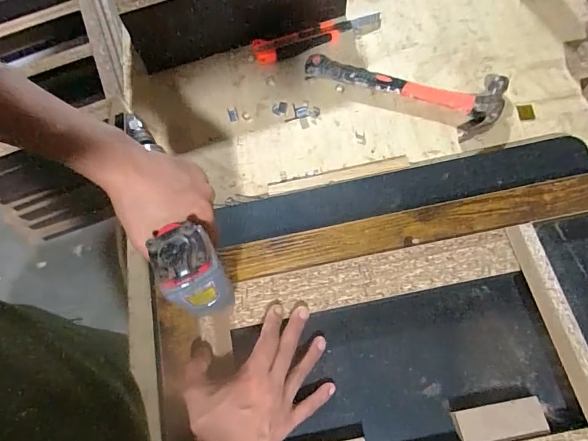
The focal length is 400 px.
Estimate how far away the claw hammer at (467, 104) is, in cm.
55.4
